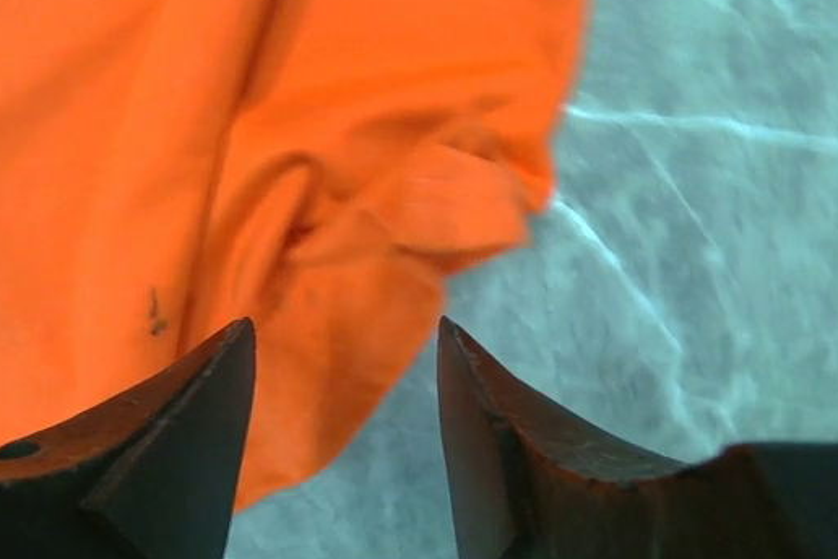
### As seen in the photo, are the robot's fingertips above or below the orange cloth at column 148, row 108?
below

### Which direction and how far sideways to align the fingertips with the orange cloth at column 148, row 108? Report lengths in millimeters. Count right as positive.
-58

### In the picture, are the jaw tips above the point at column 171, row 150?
no

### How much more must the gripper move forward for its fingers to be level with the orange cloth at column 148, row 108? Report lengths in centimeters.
7.0

